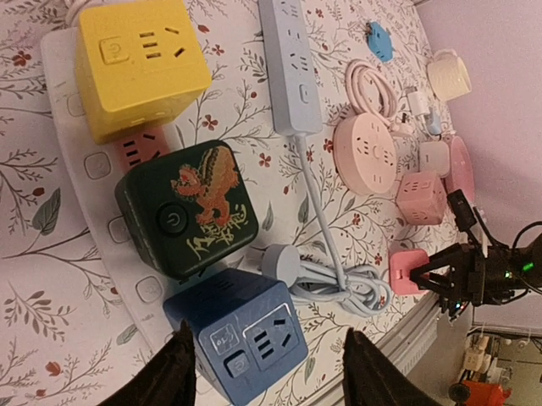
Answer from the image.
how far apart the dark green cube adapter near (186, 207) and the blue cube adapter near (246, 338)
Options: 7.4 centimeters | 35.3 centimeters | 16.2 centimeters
7.4 centimeters
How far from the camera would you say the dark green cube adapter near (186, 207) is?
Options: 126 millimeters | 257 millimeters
126 millimeters
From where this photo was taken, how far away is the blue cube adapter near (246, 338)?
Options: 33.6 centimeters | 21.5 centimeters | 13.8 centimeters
13.8 centimeters
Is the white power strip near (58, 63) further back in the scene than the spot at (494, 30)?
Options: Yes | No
No
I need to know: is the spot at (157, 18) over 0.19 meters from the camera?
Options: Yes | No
No
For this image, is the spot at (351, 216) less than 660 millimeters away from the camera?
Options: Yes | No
Yes
